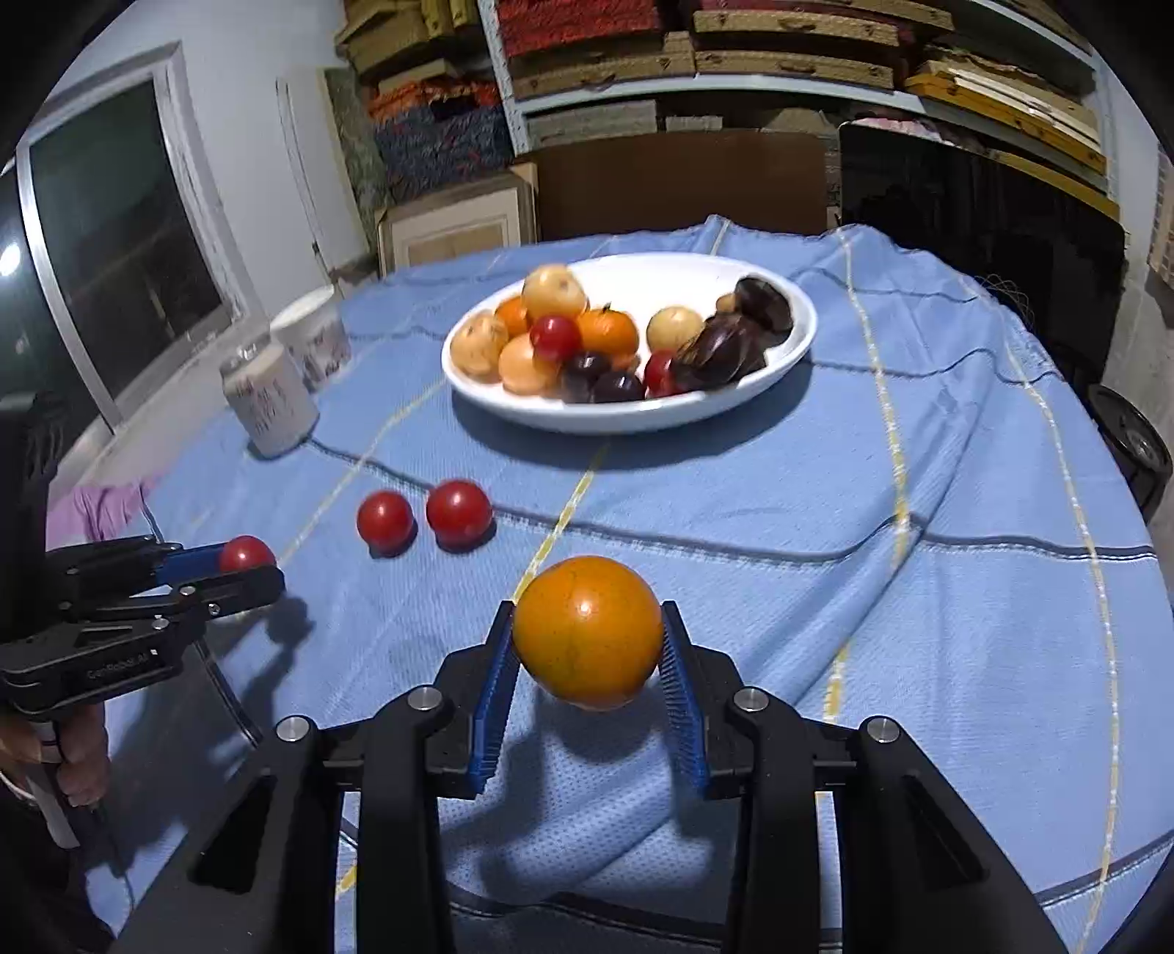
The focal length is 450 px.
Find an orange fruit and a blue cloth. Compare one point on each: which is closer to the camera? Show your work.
Orange fruit: pixel (587, 632), depth ≈ 9.8 cm
Blue cloth: pixel (916, 587), depth ≈ 14.9 cm
Depths: 9.8 < 14.9
Answer: orange fruit
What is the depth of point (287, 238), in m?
1.04
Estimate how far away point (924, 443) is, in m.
0.19
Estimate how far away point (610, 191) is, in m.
1.07
